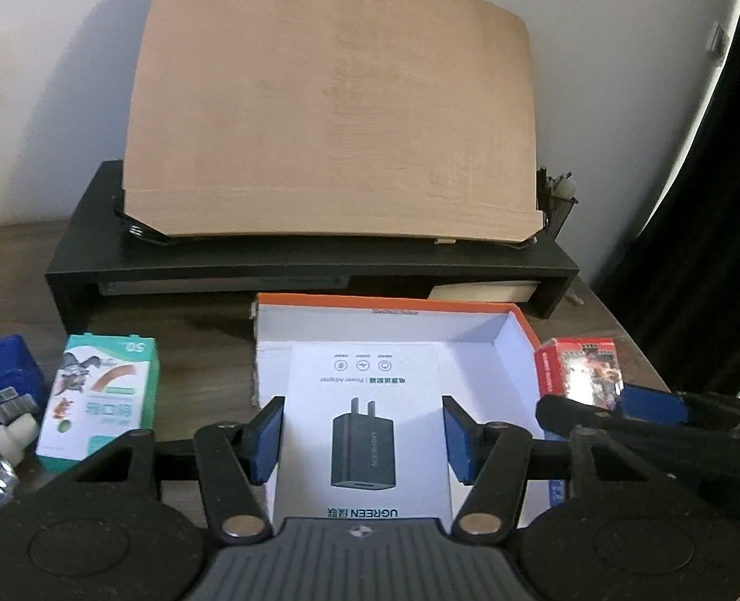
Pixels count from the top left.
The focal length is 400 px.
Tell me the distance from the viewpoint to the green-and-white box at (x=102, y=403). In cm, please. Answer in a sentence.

From where the picture was taken, the green-and-white box at (x=102, y=403) is about 20.3 centimeters away.

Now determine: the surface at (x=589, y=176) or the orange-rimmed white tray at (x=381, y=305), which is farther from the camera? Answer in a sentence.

Comparing how far the surface at (x=589, y=176) and the orange-rimmed white tray at (x=381, y=305) are from the camera, the farther is the surface at (x=589, y=176).

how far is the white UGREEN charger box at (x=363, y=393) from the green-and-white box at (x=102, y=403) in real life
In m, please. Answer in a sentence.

Measured in 3D, the distance from the green-and-white box at (x=102, y=403) to the white UGREEN charger box at (x=363, y=393) is 0.179 meters.

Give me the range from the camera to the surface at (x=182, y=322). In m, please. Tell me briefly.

The surface at (x=182, y=322) sits 0.308 meters from the camera.

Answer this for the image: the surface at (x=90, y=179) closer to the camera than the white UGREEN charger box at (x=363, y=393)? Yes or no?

No

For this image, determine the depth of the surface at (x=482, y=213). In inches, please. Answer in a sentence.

Measured from the camera, the surface at (x=482, y=213) is 13.9 inches away.

